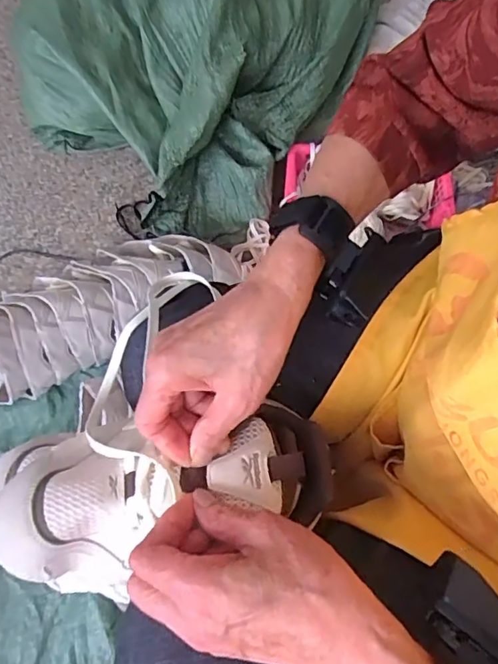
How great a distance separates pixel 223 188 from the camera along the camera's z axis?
88.5cm

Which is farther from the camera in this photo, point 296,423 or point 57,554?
point 296,423

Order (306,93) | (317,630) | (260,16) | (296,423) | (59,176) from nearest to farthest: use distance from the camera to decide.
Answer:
(317,630)
(296,423)
(260,16)
(306,93)
(59,176)

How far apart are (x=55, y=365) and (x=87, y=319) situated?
0.080m

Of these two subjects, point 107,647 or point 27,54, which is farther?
point 27,54

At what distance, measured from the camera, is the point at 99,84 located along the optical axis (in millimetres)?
795

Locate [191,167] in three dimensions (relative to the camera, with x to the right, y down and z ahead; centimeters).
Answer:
(-10.1, -30.1, 84.7)

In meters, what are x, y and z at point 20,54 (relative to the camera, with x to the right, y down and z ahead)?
(-0.388, -0.477, 0.789)

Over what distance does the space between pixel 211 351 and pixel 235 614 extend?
0.432 ft

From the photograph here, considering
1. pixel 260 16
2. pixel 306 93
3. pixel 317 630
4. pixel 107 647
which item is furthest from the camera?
pixel 306 93

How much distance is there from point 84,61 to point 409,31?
0.606 meters

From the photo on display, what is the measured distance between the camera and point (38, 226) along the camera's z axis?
0.922m

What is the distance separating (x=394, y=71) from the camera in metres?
0.326

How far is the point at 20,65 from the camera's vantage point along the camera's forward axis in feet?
2.659

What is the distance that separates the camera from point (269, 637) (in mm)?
256

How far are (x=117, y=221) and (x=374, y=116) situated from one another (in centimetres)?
70.0

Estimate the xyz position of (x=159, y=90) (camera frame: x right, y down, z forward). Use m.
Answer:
(-0.161, -0.440, 0.835)

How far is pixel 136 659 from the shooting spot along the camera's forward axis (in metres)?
0.320

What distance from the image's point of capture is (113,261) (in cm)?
80.8

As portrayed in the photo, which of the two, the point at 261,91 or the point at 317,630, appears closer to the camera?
the point at 317,630

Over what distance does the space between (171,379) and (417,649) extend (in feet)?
0.589

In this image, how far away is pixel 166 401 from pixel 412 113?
25.8 centimetres

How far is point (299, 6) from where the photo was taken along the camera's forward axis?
758mm
